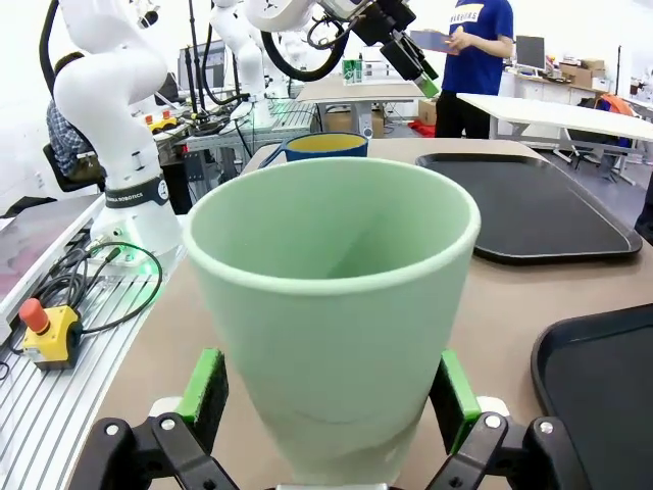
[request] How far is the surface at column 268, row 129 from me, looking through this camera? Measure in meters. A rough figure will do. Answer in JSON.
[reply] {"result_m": 1.6}
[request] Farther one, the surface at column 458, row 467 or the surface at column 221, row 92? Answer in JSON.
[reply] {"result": "surface at column 221, row 92"}
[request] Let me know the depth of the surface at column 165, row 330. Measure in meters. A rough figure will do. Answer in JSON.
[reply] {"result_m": 0.3}
